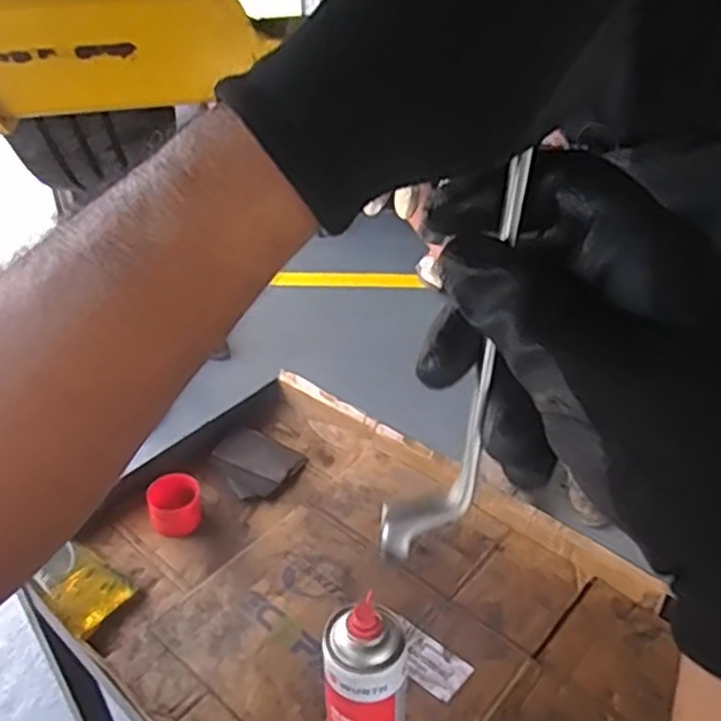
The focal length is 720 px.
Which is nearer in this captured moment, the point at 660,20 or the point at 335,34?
the point at 335,34

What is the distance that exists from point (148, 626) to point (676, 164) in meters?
1.150

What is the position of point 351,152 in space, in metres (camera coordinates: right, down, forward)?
(-0.003, -0.057, 0.201)

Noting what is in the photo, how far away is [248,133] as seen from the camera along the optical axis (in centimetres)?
19.0

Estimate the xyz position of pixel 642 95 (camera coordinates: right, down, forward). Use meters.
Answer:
(0.535, -0.505, 1.428)

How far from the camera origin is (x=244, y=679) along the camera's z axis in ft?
2.398

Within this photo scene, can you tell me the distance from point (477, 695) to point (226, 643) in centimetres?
26.3

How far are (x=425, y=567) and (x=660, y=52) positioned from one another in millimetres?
1116

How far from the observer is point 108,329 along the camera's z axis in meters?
0.207

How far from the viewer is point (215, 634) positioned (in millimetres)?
770

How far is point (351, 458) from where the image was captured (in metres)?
1.010

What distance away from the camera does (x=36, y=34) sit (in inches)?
15.07

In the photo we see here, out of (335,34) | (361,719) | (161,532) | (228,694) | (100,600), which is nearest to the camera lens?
(335,34)

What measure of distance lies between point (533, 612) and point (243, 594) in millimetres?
322

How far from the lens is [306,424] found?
1064 millimetres

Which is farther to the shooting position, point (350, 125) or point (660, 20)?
point (660, 20)

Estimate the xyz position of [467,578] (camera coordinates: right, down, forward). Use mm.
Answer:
(119, 244, 816)

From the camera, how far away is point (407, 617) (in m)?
0.772

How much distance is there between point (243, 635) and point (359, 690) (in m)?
0.265

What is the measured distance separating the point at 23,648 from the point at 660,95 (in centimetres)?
182.2

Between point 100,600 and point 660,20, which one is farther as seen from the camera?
point 660,20

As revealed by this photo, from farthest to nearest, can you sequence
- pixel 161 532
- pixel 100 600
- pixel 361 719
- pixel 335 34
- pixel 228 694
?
pixel 161 532 > pixel 100 600 > pixel 228 694 > pixel 361 719 > pixel 335 34

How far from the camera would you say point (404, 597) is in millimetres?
790
